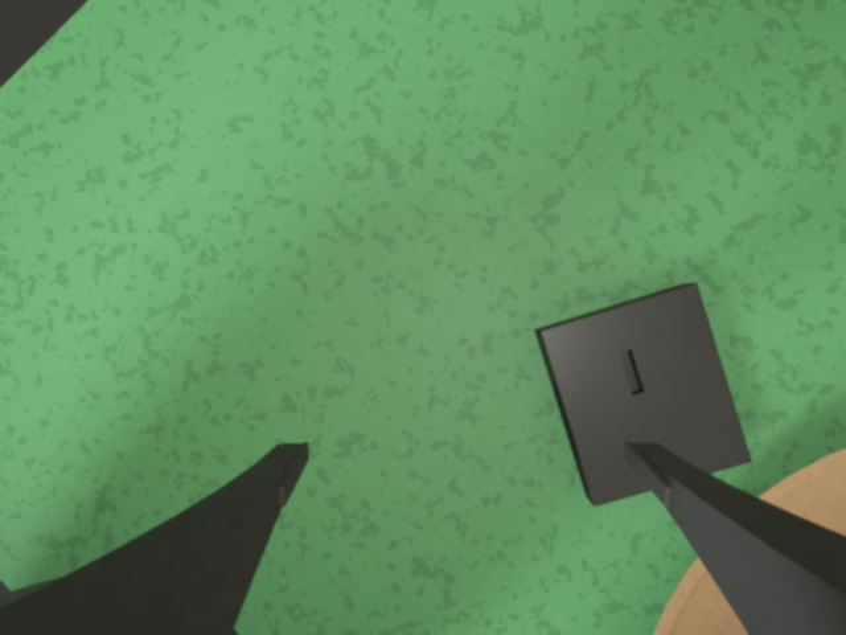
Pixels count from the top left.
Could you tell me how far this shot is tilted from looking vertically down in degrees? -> Roughly 3°
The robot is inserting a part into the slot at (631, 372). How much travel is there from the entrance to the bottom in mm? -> Roughly 4 mm
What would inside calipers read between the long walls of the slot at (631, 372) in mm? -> Roughly 4 mm
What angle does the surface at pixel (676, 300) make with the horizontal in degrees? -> Roughly 0°
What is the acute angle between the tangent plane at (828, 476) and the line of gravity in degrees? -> Roughly 59°
